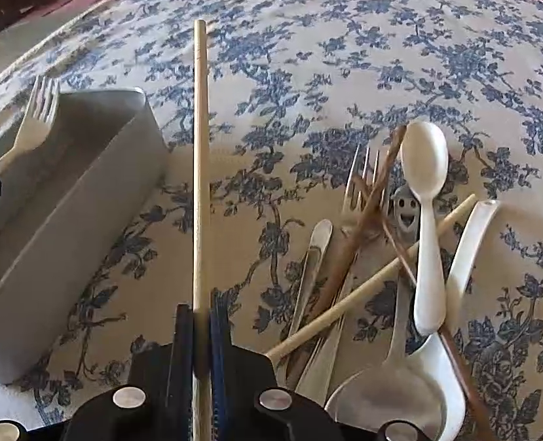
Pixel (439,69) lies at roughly 33 centimeters from the camera.
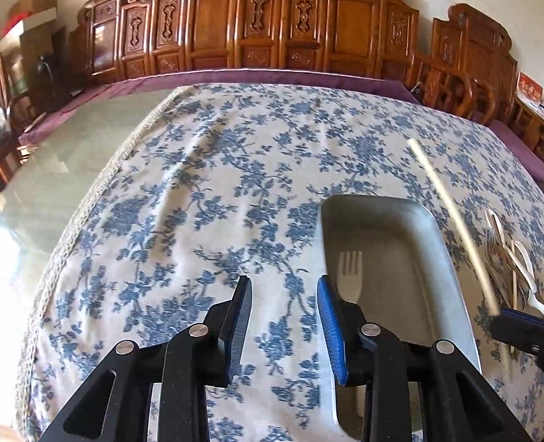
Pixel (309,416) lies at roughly 15 centimeters from the camera.
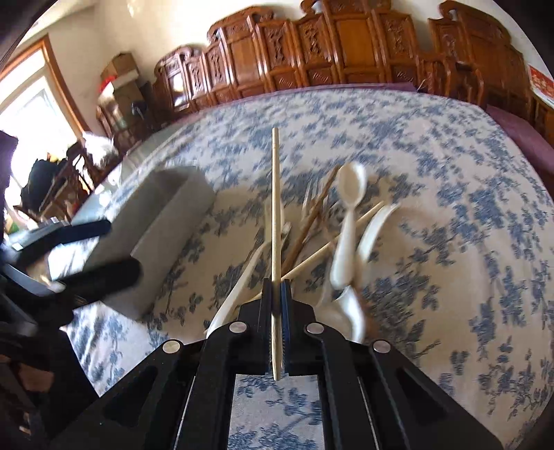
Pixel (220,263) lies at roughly 21 centimeters from the camera.
